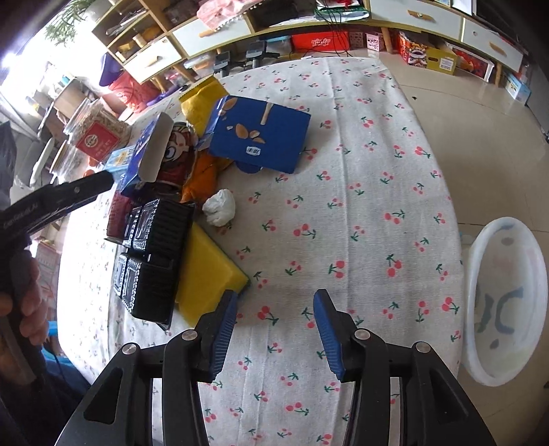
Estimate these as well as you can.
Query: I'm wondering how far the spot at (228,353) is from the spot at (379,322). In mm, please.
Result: roughly 123 millimetres
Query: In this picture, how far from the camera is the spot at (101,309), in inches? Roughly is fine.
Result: roughly 9 inches
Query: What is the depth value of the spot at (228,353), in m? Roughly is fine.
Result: roughly 0.16 metres
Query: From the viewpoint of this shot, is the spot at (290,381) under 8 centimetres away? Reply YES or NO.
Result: NO
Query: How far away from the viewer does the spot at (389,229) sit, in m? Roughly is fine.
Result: roughly 0.15 metres
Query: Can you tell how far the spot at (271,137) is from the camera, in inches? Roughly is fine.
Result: roughly 7 inches
